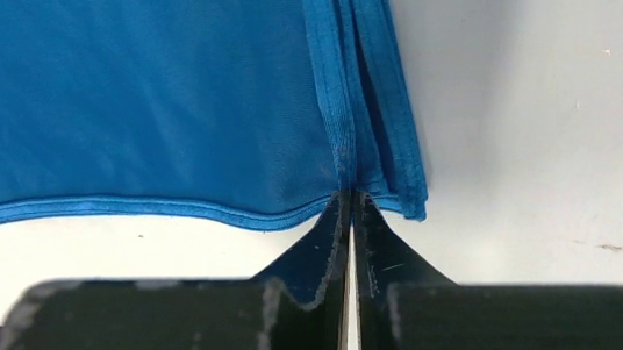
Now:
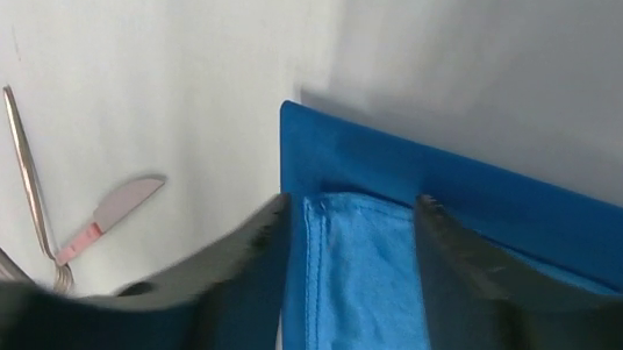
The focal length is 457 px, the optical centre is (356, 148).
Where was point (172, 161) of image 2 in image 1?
out of view
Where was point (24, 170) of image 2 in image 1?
out of view
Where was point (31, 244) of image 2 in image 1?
out of view
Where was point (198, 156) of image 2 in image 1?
out of view
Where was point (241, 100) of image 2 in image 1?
out of view
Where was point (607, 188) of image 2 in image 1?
out of view
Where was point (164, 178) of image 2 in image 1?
out of view
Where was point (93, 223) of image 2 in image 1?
out of view
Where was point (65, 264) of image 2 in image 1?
out of view
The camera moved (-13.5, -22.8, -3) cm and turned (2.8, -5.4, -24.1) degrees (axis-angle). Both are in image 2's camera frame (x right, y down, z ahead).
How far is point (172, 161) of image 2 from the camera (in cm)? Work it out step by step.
Same point in image 1: out of view, so can't triangulate
Depth by eye ≈ 25.6 cm
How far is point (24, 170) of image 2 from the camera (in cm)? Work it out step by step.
Same point in image 1: out of view, so can't triangulate
Depth by eye ≈ 38.9 cm
